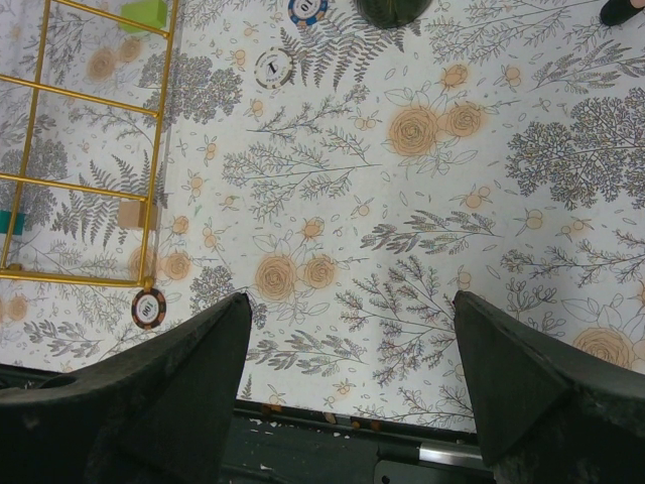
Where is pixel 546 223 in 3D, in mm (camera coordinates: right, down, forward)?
(167, -14, 312)

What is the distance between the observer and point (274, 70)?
0.41 metres

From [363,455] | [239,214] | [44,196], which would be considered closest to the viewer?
[363,455]

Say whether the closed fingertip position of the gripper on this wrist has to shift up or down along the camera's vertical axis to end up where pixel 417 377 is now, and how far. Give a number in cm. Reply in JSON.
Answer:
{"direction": "down", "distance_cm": 8.5}

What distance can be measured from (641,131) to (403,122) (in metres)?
0.18

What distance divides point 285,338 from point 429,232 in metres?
0.15

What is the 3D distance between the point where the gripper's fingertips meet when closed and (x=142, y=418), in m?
0.08

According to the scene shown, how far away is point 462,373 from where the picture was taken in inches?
12.64

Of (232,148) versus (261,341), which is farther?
(232,148)

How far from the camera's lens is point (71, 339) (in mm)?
467

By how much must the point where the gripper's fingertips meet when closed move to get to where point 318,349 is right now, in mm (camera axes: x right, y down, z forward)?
(-13, 70, 217)

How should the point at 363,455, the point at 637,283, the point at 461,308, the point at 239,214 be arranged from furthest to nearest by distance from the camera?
the point at 239,214, the point at 363,455, the point at 637,283, the point at 461,308

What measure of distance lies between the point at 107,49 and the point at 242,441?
0.44m

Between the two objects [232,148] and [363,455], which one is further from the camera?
[232,148]

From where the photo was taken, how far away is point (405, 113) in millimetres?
364

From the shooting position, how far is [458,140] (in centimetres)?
34.5

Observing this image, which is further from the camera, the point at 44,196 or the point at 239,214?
the point at 44,196

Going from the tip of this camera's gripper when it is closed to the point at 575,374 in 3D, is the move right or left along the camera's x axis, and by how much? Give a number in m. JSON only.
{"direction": "right", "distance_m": 0.035}

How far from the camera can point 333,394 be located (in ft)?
1.17

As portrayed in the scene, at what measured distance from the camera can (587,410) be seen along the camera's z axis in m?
0.06

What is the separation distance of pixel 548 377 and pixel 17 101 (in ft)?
2.13

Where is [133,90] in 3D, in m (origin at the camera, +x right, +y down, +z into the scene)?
(-0.201, -0.162, 0.480)

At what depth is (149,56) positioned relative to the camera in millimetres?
479

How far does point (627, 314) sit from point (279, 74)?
1.146ft

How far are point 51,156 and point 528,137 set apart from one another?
0.50 m

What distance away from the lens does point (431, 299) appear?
1.104 ft

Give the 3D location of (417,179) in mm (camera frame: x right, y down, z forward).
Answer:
(78, -51, 353)
